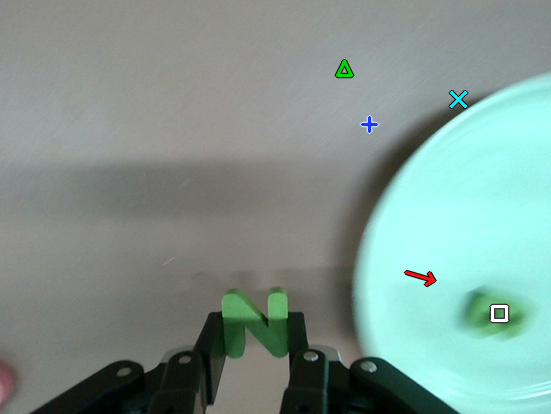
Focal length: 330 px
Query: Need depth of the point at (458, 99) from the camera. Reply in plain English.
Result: Depth: 0.17 m.
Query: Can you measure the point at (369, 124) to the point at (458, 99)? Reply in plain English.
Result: Around 0.05 m.
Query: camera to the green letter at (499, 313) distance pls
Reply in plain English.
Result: Somewhere near 0.19 m.
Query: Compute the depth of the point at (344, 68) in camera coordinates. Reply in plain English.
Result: 0.17 m from the camera.
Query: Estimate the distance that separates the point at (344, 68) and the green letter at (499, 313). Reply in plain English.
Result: Approximately 0.16 m.
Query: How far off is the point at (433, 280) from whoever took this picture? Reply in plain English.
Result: 0.19 m, roughly.
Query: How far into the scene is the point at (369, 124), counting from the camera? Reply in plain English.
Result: The point at (369, 124) sits about 0.18 m away.
